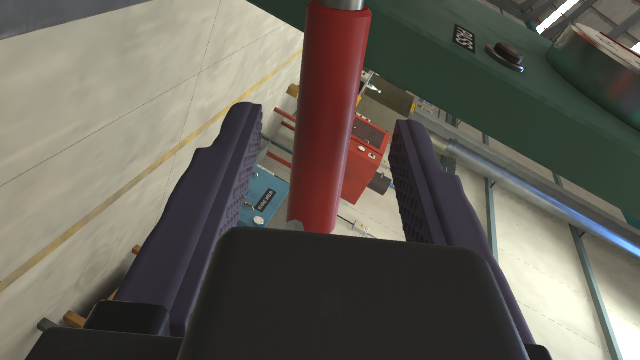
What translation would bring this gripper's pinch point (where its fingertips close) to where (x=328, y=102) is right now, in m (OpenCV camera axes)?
(0.000, -0.009, -0.010)

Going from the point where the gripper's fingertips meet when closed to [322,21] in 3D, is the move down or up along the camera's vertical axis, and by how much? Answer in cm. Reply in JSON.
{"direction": "up", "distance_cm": 3.3}

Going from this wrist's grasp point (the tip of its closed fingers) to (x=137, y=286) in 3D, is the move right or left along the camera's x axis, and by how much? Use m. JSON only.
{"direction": "left", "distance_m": 0.036}

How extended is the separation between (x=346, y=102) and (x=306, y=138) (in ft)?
0.067

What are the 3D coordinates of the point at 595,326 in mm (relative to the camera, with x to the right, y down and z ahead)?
(3969, 2111, 6444)

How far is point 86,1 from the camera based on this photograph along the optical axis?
270mm

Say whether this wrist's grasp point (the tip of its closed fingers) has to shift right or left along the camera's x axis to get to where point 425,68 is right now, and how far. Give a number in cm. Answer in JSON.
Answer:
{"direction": "right", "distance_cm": 5.0}

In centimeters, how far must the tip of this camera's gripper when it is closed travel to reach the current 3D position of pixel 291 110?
697.5

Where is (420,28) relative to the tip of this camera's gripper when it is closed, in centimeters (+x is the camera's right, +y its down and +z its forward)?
(4.6, -5.5, 4.8)

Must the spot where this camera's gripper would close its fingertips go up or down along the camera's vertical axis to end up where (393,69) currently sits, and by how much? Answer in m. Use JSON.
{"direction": "up", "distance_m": 0.038}

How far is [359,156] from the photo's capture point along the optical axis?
557.1 centimetres

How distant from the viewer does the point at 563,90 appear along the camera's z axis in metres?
0.245

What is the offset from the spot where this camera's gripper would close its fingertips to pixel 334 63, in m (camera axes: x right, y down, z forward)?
(0.002, -0.021, -0.017)

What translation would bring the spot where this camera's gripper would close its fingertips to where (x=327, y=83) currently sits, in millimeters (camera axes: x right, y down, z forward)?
(0, -15, -14)

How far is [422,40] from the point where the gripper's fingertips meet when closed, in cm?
8.3

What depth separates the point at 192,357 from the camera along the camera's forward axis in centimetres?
3.6

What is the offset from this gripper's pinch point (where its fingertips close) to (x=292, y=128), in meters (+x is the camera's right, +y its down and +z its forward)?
(-0.414, -0.752, 6.523)

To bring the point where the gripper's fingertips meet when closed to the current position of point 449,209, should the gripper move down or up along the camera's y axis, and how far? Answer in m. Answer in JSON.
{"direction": "down", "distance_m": 0.026}

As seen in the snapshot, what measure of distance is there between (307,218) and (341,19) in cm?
8.1

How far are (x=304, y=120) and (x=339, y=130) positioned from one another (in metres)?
0.013
